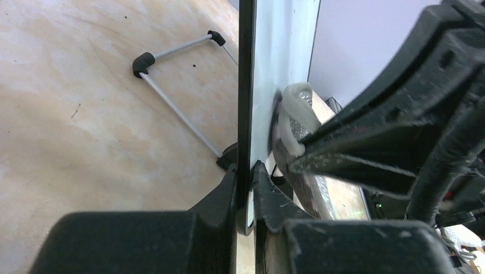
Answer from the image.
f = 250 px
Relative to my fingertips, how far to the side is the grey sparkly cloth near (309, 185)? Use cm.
right by 4.6
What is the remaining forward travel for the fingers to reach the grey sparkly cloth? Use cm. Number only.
0.9
